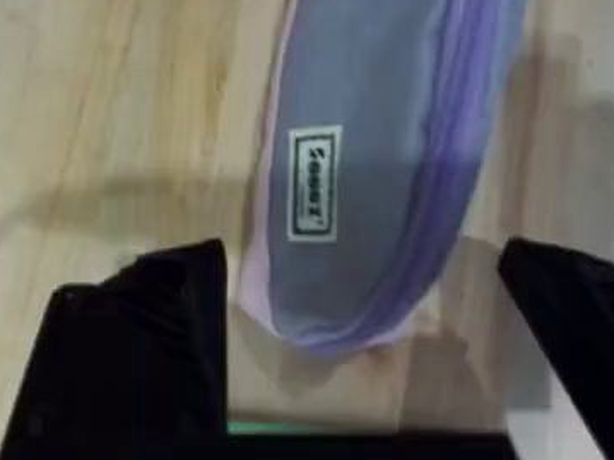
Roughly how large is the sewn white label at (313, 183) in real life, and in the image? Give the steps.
Physical size ≈ 4.0 cm
Edge pixels: (312, 242), (315, 127)
Apparent size = √((315 − 312)² + (242 − 127)²) = 115 px
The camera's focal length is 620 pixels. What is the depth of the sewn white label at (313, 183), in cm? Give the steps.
Distance = focal length × physical size / apparent size = 620 × 4.0 / 115 = 21.6 cm
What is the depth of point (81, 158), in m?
0.277
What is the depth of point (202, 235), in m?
0.272
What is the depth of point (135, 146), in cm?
27.7
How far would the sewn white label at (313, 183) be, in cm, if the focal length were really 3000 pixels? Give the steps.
Distance = focal length × physical size / apparent size = 3000 × 4.0 / 115 = 104.3 cm
